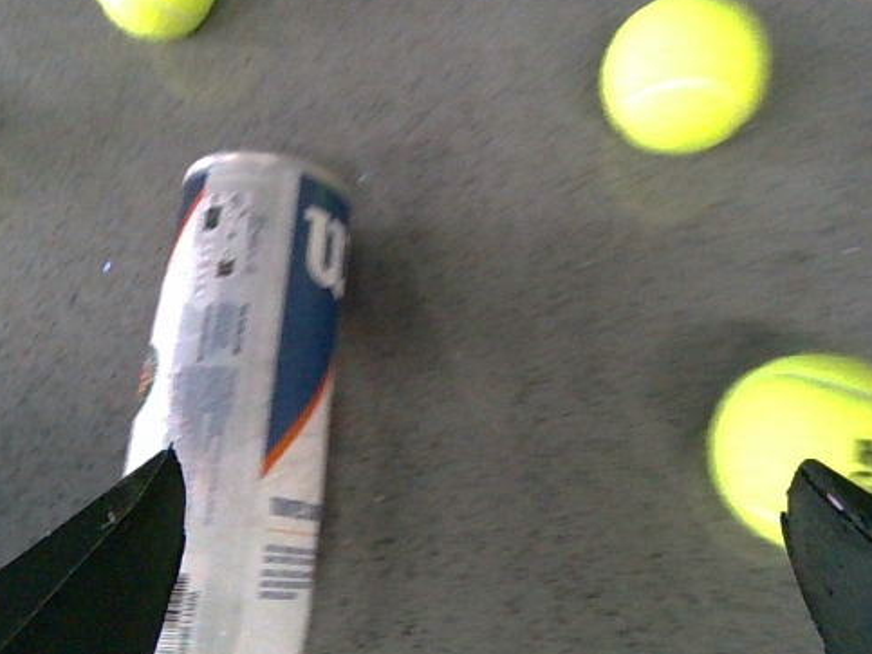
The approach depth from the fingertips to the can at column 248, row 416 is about 132 millimetres.
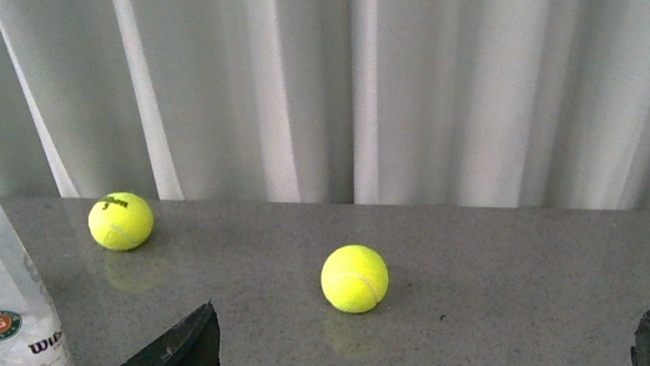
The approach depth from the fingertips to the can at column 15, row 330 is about 168 millimetres.
